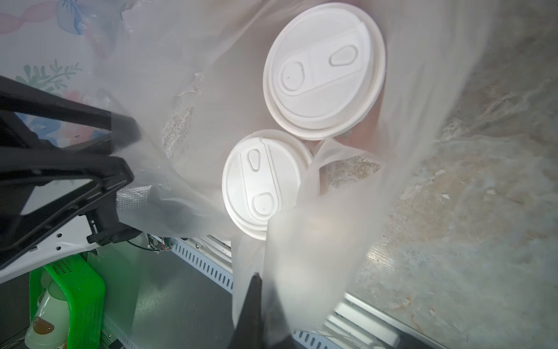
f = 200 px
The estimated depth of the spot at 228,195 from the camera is 18 cm.
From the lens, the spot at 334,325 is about 33 cm away.
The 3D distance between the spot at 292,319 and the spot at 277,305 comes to 2 cm.
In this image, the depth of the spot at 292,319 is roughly 9 cm.
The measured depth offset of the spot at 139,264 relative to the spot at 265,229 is 37 cm.
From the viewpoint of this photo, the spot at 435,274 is 27 cm away.
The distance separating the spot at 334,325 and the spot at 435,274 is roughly 17 cm.
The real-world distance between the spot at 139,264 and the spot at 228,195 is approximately 51 cm.
